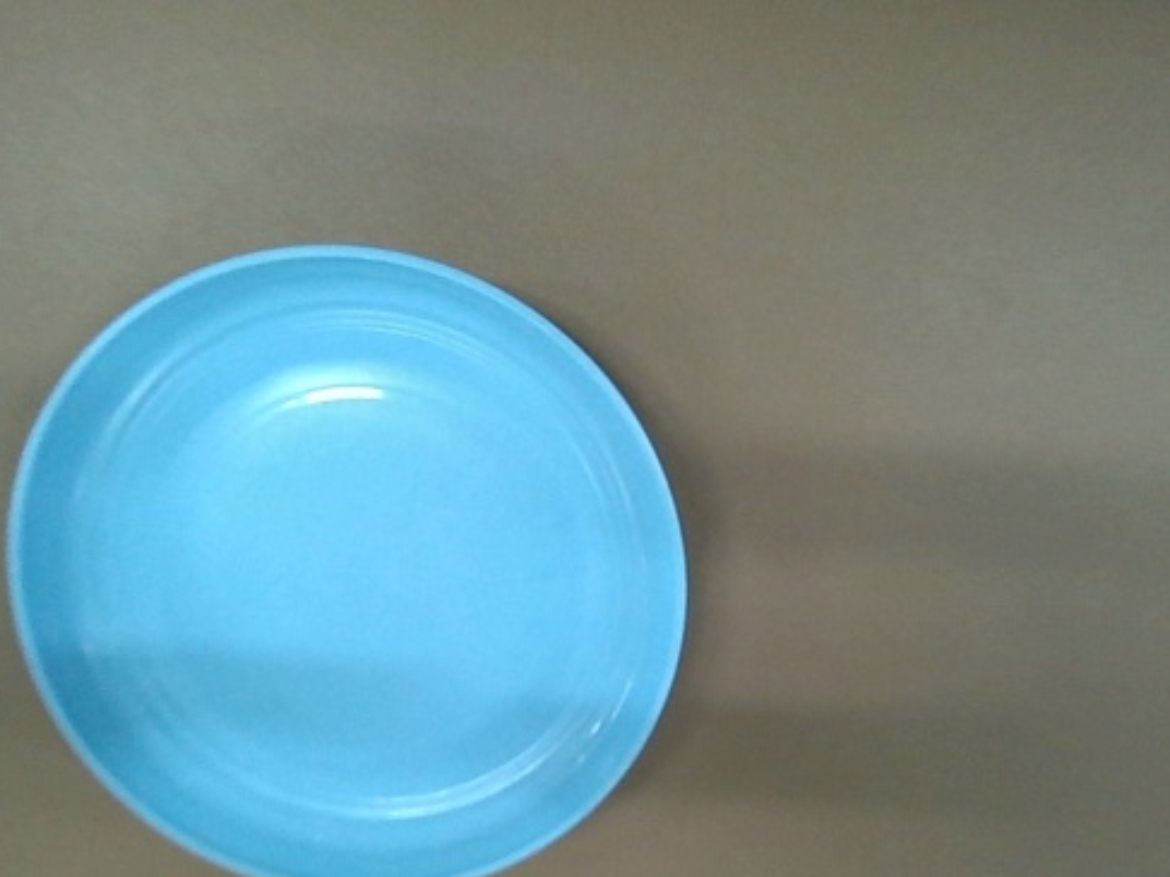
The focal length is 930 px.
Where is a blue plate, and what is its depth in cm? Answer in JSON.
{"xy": [349, 589], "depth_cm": 29.1}
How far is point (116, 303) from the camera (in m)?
0.276
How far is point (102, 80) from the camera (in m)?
0.261
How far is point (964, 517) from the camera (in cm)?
29.4
